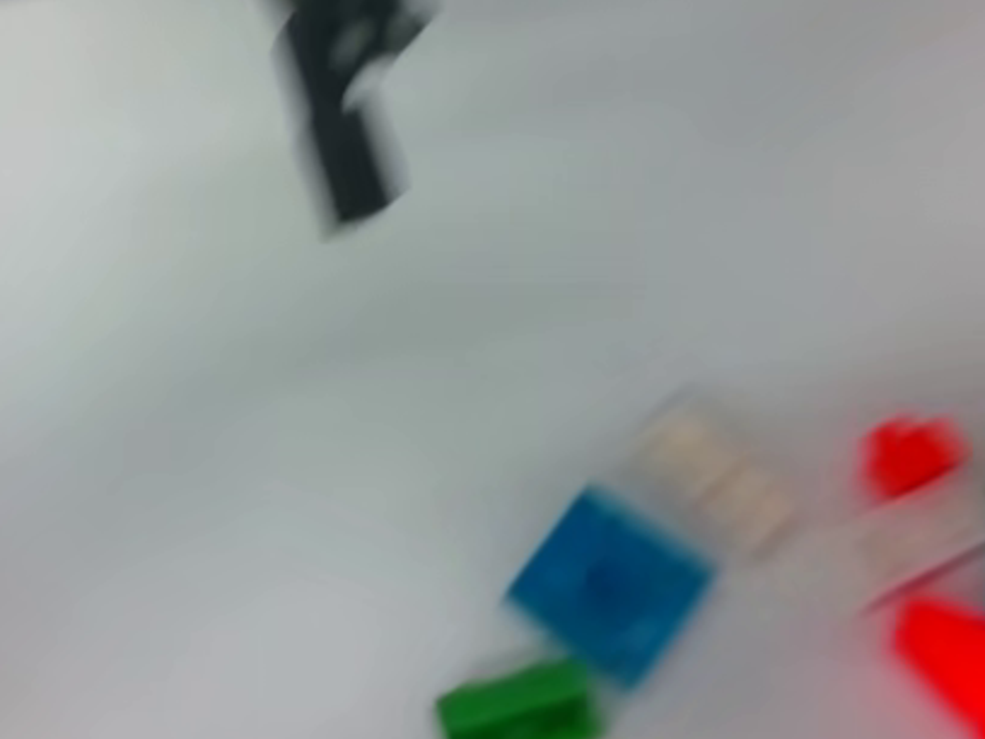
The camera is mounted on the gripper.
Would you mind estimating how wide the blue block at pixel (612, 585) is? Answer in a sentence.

A grasp on the blue block at pixel (612, 585) requires a jaw opening of about 3.2 cm.

